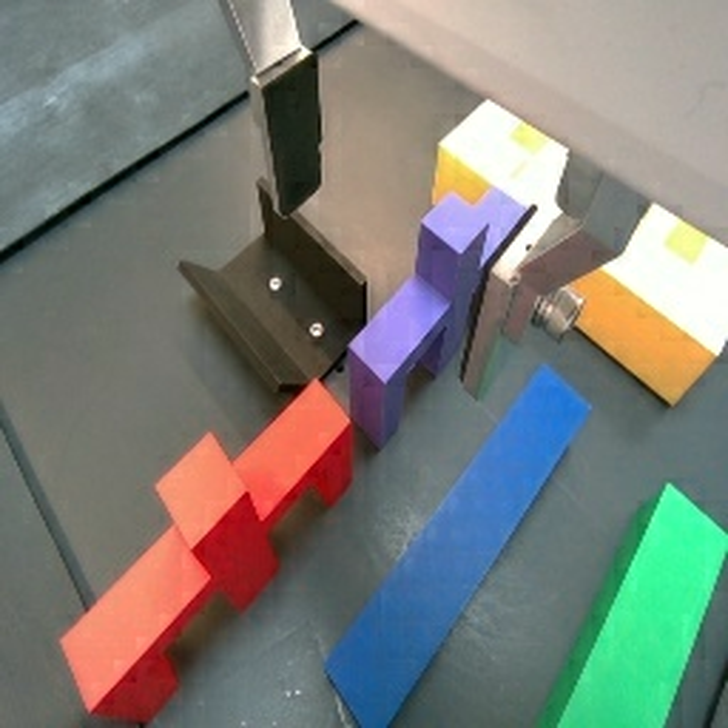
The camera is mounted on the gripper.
From where the camera stands, is the spot at pixel (695, 240) or the spot at pixel (382, 627) closer? Use a full sentence. Answer: Of the two, the spot at pixel (695, 240) and the spot at pixel (382, 627), the one nearest the camera is the spot at pixel (382, 627).
What depth would a depth sensor at the camera report for the spot at pixel (507, 621)? Use a full sentence. Answer: The camera depth at the spot at pixel (507, 621) is 10.4 in.
Guess how far the spot at pixel (211, 194) is from the lens. Use a full sentence. Answer: The range from the camera to the spot at pixel (211, 194) is 16.8 in.
What's the distance between the spot at pixel (382, 627) and the spot at pixel (203, 672)? Use a full sentence. Answer: A string stretched from the spot at pixel (382, 627) to the spot at pixel (203, 672) would measure 4.3 in.
From this vantage point, how far off is the spot at pixel (203, 672)? Use a full sentence. Answer: Along the camera's viewing axis, the spot at pixel (203, 672) is 10.0 in out.
Which is further into the scene, the spot at pixel (106, 510) or the spot at pixel (231, 137)? Use a full sentence. Answer: Between the spot at pixel (106, 510) and the spot at pixel (231, 137), the object deeper in the scene is the spot at pixel (231, 137).
Give me the direct distance from the spot at pixel (106, 510) to the spot at pixel (211, 194). Use a full sentence. Answer: Going straight from the spot at pixel (106, 510) to the spot at pixel (211, 194) covers 9.3 in.
